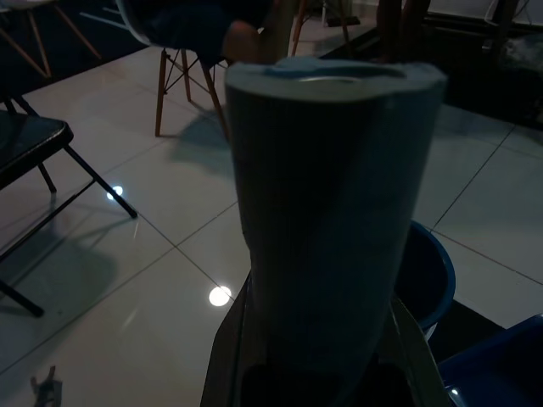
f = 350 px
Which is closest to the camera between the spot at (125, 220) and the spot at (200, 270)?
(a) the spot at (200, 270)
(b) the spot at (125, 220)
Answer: (a) the spot at (200, 270)
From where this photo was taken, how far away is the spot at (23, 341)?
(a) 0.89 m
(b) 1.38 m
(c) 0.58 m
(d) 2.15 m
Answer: (a) 0.89 m
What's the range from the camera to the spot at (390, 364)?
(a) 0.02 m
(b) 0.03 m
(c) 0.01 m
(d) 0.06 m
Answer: (d) 0.06 m
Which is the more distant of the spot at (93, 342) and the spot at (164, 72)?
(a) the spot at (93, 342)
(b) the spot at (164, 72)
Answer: (b) the spot at (164, 72)
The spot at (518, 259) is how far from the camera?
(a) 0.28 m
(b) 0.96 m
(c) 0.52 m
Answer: (b) 0.96 m
